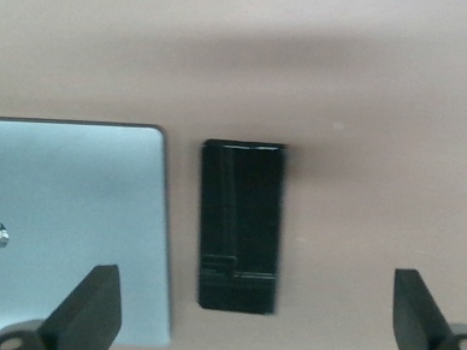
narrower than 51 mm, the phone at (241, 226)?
No.
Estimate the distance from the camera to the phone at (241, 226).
403 mm.
